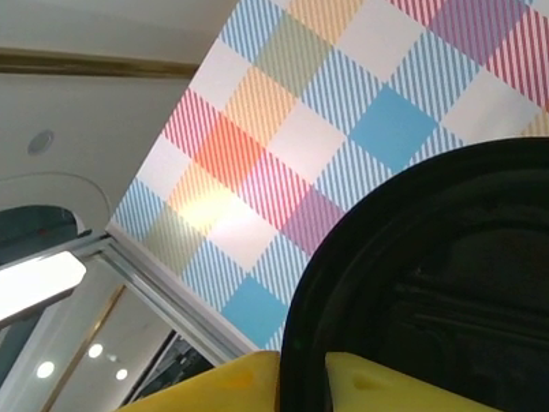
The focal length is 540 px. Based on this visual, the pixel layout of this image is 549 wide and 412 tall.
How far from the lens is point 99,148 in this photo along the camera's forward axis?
2.93 meters

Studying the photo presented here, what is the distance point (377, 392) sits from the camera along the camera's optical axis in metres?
0.07

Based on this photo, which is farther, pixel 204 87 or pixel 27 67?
pixel 27 67

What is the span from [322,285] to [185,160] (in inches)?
30.22

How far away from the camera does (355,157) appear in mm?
739

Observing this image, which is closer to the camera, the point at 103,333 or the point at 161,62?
the point at 161,62

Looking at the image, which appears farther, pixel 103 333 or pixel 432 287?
pixel 103 333

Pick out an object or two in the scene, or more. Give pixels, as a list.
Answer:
- underside [521, 325]

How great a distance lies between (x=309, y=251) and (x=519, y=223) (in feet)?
2.29

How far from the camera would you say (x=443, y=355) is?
0.11 meters

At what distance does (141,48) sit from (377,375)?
272.7 centimetres

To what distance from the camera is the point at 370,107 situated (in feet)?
2.35

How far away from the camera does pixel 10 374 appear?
4453 mm

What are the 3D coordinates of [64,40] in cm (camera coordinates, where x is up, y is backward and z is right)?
(67.0, -215.4, -84.4)

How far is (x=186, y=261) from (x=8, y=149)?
1.82 metres

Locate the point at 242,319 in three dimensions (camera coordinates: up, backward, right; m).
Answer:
(-0.178, -0.856, -0.049)

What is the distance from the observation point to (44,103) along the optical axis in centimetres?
231.6

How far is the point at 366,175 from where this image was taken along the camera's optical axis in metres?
0.74
